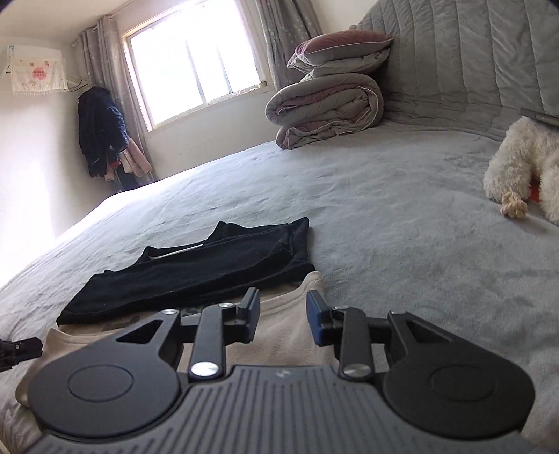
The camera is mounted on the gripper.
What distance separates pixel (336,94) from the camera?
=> 91.6cm from the camera.
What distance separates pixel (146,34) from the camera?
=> 200.4cm from the camera.
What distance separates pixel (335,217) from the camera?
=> 36.4cm from the camera.
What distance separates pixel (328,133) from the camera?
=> 96.8cm from the camera.
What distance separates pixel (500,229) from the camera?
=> 20.5cm from the camera.
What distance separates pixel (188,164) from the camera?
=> 255.1cm from the camera.
